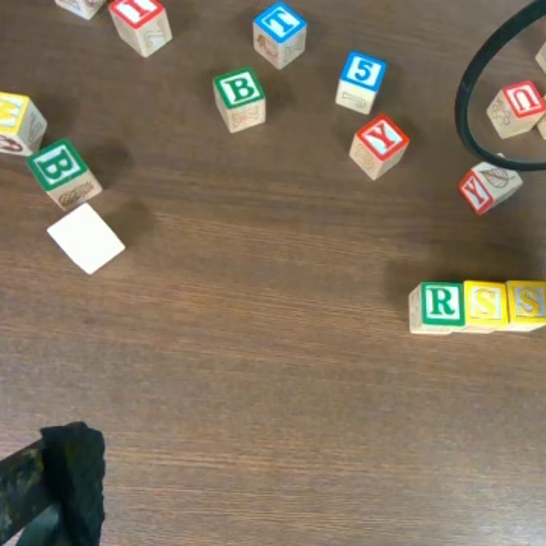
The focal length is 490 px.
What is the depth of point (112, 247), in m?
0.328
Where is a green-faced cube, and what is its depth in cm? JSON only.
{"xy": [241, 97], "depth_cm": 35.7}
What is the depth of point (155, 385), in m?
0.320
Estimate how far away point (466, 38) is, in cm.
44.3
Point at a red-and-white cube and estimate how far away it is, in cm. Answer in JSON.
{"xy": [379, 146], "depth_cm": 36.2}
